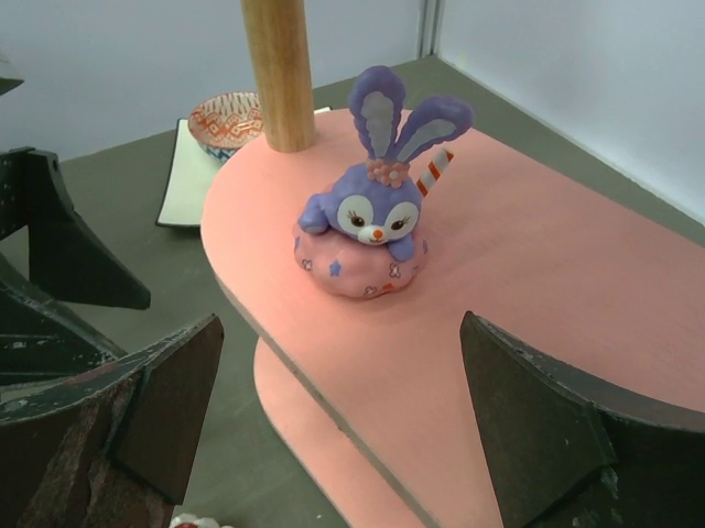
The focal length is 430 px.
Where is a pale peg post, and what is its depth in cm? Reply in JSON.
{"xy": [275, 22], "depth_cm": 19.7}
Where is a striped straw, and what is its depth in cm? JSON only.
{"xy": [426, 180], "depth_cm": 17.1}
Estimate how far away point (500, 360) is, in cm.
11.3
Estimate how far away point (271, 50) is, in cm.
20.6
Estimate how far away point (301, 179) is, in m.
0.234
